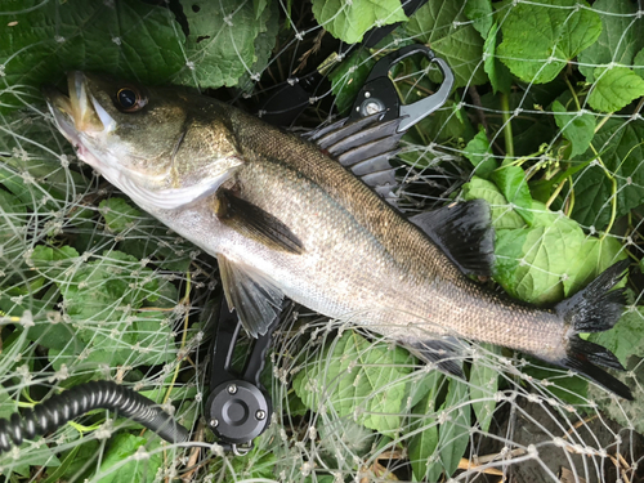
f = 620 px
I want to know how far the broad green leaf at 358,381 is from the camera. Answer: Around 38.4 cm.
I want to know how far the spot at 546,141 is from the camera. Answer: Around 41.6 cm.
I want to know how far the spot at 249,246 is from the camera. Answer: Around 34.4 cm.
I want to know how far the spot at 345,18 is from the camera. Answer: Around 35.4 cm.
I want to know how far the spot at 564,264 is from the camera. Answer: Around 39.4 cm.
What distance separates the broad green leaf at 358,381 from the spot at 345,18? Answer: ~21.8 cm
